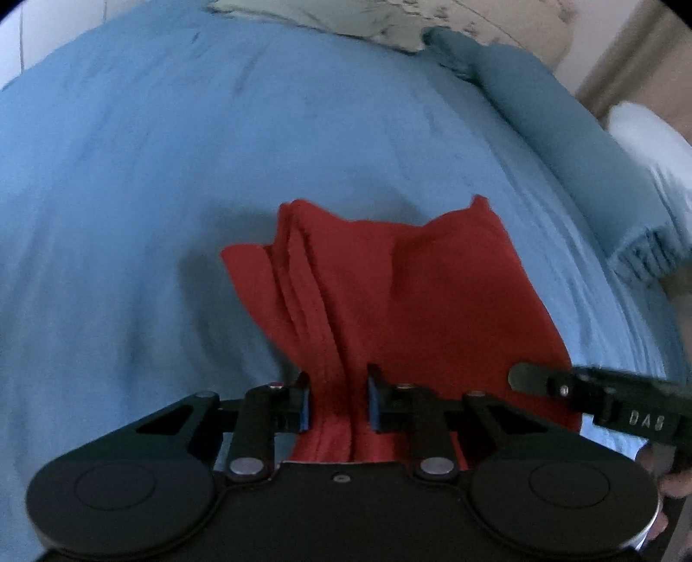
### Let me check the distance from the surface at column 68, row 275 to the surface at column 483, row 132. In inches, please. Roughly is fine.
The distance separating the surface at column 68, row 275 and the surface at column 483, row 132 is roughly 28 inches.

### Estimate the camera's range to the surface at column 410, row 57. In inches, please. Roughly is fine.
The range from the camera to the surface at column 410, row 57 is 30 inches.

### Let me check the distance from the surface at column 132, row 407 to the surface at column 318, row 382. In inches, please. Roughly is fine.
Straight-line distance, the surface at column 132, row 407 to the surface at column 318, row 382: 4 inches.

### Of the surface at column 483, row 132 and the surface at column 318, row 382, which one is farther from the camera?
From the camera's viewpoint, the farther of the surface at column 318, row 382 and the surface at column 483, row 132 is the surface at column 483, row 132.

### The surface at column 581, row 135 — depth (inches)? Roughly is fine.
From the lens, the surface at column 581, row 135 is about 20 inches away.

### Distance of the surface at column 412, row 215 from the lens (inches)? Roughly is fine.
Looking through the camera, the surface at column 412, row 215 is about 12 inches away.

### Is the surface at column 68, row 275 in excess of 11 inches from the lens? Answer yes or no.
no

### Camera-to-surface at column 132, row 407 range (inches)? Roughly is fine.
The surface at column 132, row 407 appears at a camera distance of 6 inches.

